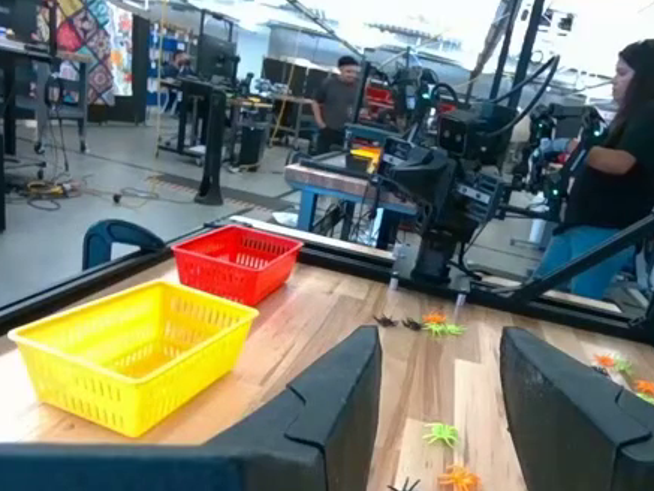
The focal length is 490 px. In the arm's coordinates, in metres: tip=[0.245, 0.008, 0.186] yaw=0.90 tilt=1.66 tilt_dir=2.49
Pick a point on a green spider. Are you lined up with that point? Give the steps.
Green spider: pixel (443, 433)
Spot straight below the gripper: below the image
Gap right in the image ≈ 0.065 m
Gap up in the image ≈ 0.274 m
Image right, in the arm's axes = (cos(yaw), sin(yaw)) = (cos(0.90), sin(0.90)) = (0.622, 0.783)
Image up, in the arm's axes = (-sin(yaw), cos(yaw)) = (-0.783, 0.622)
Move = gap right × image right + gap up × image up = 0.065 × (0.622, 0.783) + 0.274 × (-0.783, 0.622) = (-0.174, 0.221) m
Target = tip + move = (0.245, 0.008) + (-0.174, 0.221) = (0.071, 0.229) m
Length of the move = √((-0.174)² + 0.221²) = 0.281 m
Lined up (within 0.02 m)? 0.281 ≥ 0.02, so no
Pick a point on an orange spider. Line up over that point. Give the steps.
Orange spider: pixel (455, 478)
Spot straight below the gripper: below the image
Gap right in the image ≈ 0.071 m
Gap up in the image ≈ 0.220 m
Image right, in the arm's axes = (cos(yaw), sin(yaw)) = (cos(0.90), sin(0.90)) = (0.622, 0.783)
Image up, in the arm's axes = (-sin(yaw), cos(yaw)) = (-0.783, 0.622)
Move = gap right × image right + gap up × image up = 0.071 × (0.622, 0.783) + 0.220 × (-0.783, 0.622) = (-0.128, 0.192) m
Target = tip + move = (0.245, 0.008) + (-0.128, 0.192) = (0.117, 0.200) m
Length of the move = √((-0.128)² + 0.192²) = 0.231 m
Lined up already (within 0.02 m)? 0.231 ≥ 0.02, so no
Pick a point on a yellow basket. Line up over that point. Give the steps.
Yellow basket: pixel (126, 354)
Spot straight below the gripper: below the image
Gap right in the image ≈ -0.224 m
Gap up in the image ≈ 0.291 m
Image right, in the arm's axes = (cos(yaw), sin(yaw)) = (cos(0.90), sin(0.90)) = (0.622, 0.783)
Image up, in the arm's axes = (-sin(yaw), cos(yaw)) = (-0.783, 0.622)
Move = gap right × image right + gap up × image up = -0.224 × (0.622, 0.783) + 0.291 × (-0.783, 0.622) = (-0.367, 0.006) m
Target = tip + move = (0.245, 0.008) + (-0.367, 0.006) = (-0.122, 0.014) m
Length of the move = √((-0.367)² + 0.006²) = 0.367 m
Lined up already (within 0.02 m)? 0.367 ≥ 0.02, so no
